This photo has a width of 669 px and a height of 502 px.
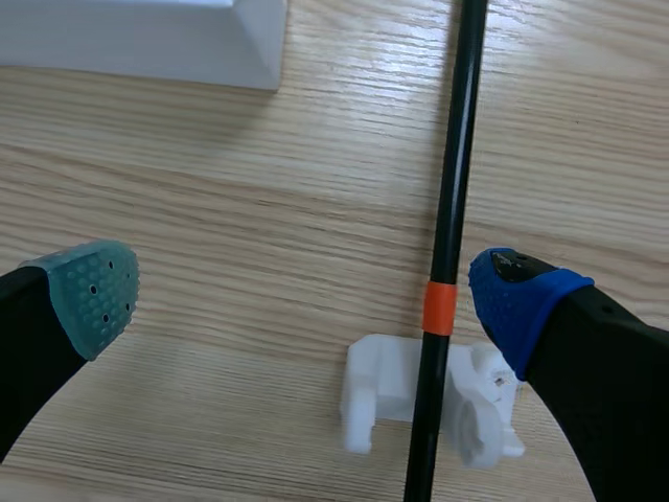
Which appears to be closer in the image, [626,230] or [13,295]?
[13,295]

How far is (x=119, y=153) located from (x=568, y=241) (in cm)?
22.2

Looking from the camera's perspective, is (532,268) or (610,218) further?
(610,218)

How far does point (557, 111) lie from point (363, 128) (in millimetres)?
93

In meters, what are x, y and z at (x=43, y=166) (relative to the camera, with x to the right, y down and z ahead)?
(-0.145, -0.040, 0.196)

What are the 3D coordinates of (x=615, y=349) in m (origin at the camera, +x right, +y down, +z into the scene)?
(0.046, 0.017, 0.067)

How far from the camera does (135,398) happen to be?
0.21 metres

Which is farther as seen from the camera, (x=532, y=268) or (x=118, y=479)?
(x=118, y=479)

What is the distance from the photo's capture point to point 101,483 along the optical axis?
210mm

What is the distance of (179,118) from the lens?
0.636ft

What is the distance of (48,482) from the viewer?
0.21 metres

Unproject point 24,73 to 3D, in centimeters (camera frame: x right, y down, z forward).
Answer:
(-15.1, -8.3, 19.2)

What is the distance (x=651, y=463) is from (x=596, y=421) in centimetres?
1.2

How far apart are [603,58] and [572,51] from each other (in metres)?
0.01

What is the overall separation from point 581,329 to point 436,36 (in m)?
0.16

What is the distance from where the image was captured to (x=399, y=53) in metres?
0.19

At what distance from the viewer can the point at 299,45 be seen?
0.626 ft

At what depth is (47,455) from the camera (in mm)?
209

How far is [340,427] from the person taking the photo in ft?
0.68

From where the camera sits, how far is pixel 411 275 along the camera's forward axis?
20.0 cm
